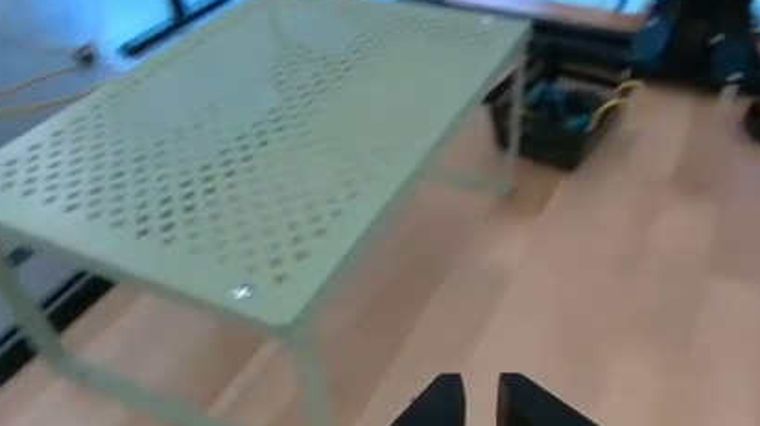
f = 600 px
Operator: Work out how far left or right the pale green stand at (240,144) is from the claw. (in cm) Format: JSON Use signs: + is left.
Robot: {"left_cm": 11.3}
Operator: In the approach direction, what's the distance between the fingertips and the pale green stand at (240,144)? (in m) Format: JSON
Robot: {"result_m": 0.250}
